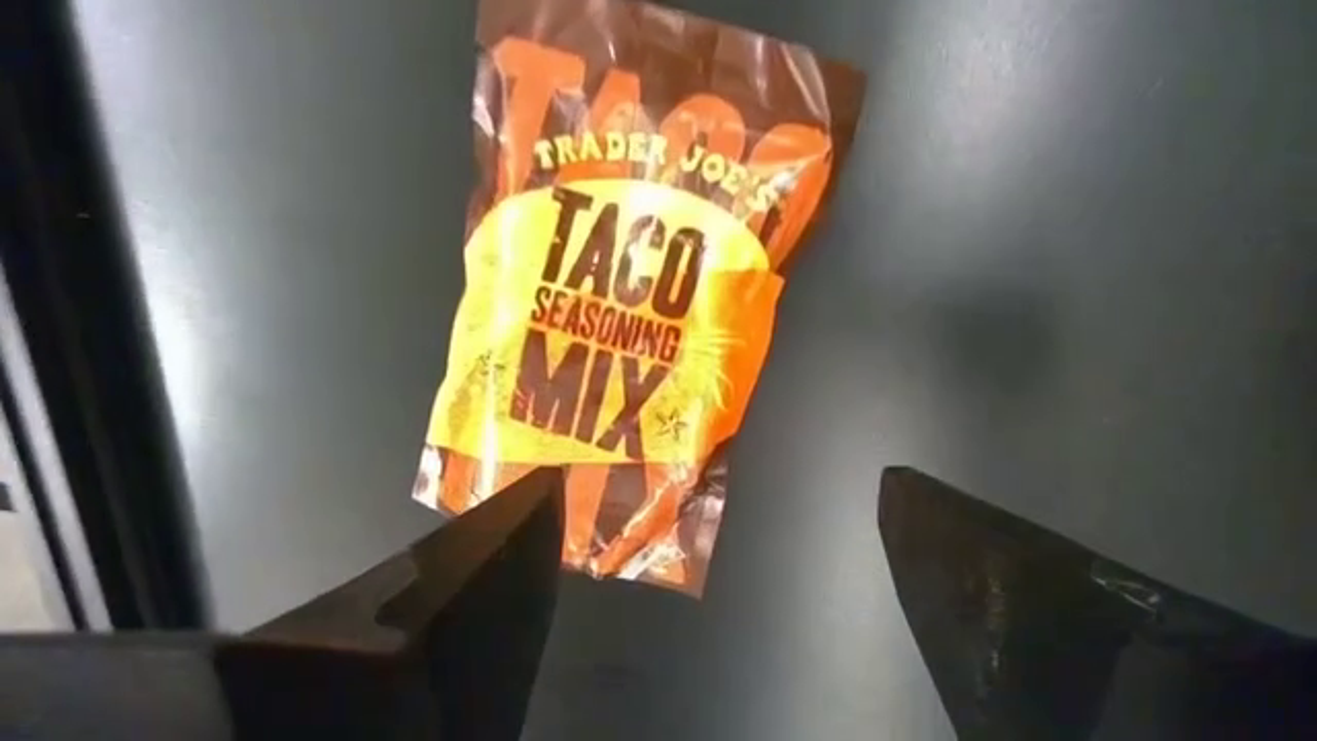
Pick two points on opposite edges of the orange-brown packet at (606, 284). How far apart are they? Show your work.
Physical span ≈ 7.0 cm
Edges: (465, 245), (771, 330)
Apparent span = √((771 - 465)² + (330 - 245)²) = 318 px
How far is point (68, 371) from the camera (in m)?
0.168
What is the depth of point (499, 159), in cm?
14.0
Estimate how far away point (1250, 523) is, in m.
0.151
